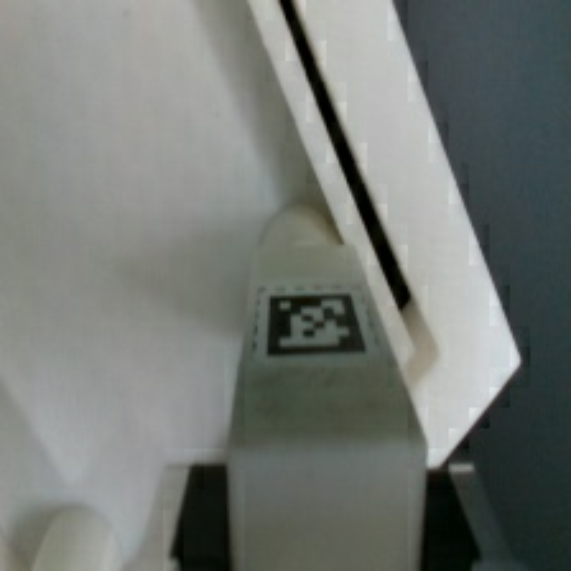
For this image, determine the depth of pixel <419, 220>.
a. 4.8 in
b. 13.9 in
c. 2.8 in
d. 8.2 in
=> a
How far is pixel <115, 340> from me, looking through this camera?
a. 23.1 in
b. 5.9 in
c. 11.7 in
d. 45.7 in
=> b
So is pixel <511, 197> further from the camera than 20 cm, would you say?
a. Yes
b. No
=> b
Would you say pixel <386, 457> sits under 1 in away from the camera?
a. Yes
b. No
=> b
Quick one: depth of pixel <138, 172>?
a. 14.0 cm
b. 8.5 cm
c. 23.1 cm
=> a
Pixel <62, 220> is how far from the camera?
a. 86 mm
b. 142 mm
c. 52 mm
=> b
